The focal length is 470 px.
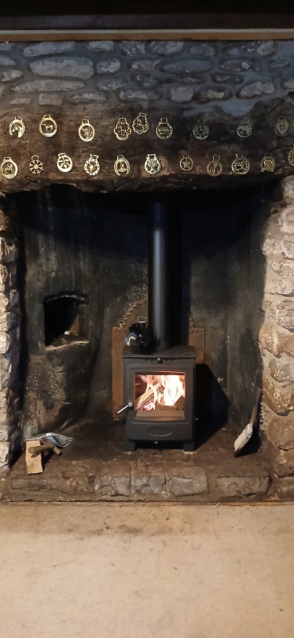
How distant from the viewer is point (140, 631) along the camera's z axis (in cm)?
166

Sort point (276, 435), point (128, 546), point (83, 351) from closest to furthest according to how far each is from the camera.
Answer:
point (128, 546)
point (276, 435)
point (83, 351)

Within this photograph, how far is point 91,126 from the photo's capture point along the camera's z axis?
2.16 metres

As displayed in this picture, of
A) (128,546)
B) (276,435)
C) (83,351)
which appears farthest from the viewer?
(83,351)

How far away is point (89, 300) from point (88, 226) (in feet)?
1.54

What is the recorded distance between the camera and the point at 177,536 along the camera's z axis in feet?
7.01

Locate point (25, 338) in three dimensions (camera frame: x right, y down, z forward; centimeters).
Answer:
(-70, 11, 268)

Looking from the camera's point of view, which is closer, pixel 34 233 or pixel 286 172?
pixel 286 172

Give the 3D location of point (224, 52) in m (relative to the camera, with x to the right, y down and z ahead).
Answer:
(0.36, -1.23, 2.16)

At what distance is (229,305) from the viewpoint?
3.04 metres

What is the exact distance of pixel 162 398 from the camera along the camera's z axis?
2705mm

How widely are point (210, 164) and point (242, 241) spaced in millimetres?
745

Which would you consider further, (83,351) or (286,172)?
(83,351)

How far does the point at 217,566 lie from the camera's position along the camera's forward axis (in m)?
1.96

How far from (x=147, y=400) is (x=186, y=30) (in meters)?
1.84

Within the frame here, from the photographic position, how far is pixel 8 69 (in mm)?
2168

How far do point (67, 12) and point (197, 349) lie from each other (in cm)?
197

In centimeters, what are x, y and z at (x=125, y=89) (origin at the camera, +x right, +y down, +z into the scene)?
(-10, -106, 216)

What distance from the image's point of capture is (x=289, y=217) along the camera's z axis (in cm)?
229

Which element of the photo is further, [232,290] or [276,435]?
[232,290]

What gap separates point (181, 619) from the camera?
1.71m

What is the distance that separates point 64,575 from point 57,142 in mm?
1882

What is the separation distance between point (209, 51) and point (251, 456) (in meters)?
2.06
